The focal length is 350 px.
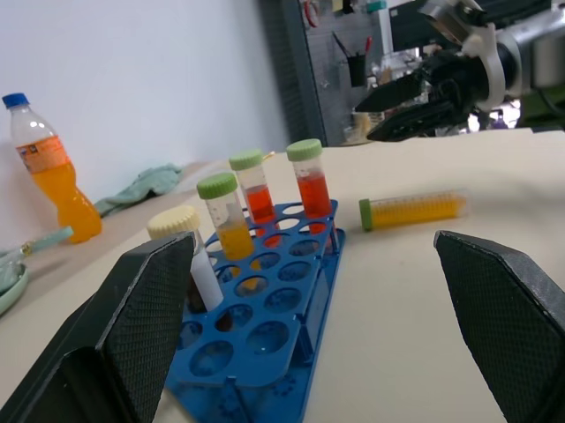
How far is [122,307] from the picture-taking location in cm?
6.2

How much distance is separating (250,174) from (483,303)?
0.969 ft

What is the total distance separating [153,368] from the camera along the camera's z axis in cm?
7.2

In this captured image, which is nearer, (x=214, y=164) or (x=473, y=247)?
(x=473, y=247)

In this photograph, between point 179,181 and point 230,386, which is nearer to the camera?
point 230,386

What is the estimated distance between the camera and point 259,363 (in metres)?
0.197

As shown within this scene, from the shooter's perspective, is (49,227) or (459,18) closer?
(459,18)

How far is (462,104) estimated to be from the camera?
0.314 m

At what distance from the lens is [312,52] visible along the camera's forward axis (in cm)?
122.9

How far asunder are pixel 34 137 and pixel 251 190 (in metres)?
0.396

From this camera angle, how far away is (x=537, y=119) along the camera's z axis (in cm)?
32.8

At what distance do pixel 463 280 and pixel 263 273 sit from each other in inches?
8.08

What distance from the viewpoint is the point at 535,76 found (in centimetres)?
29.9

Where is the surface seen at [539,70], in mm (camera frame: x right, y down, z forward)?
(220, -121, 296)

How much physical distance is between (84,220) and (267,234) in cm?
40.0

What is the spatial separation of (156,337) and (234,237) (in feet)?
0.767

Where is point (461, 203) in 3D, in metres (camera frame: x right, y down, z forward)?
(0.189, -0.009, 0.369)

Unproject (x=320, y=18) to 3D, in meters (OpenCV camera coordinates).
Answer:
(0.137, -0.706, 1.269)

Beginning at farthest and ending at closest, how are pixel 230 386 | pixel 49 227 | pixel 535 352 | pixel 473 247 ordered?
pixel 49 227
pixel 230 386
pixel 473 247
pixel 535 352

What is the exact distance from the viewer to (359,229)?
0.402 m

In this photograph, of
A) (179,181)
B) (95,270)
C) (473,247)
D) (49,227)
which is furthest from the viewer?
(179,181)

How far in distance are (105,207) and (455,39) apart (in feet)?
2.110

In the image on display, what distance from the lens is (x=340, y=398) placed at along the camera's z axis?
0.213 meters
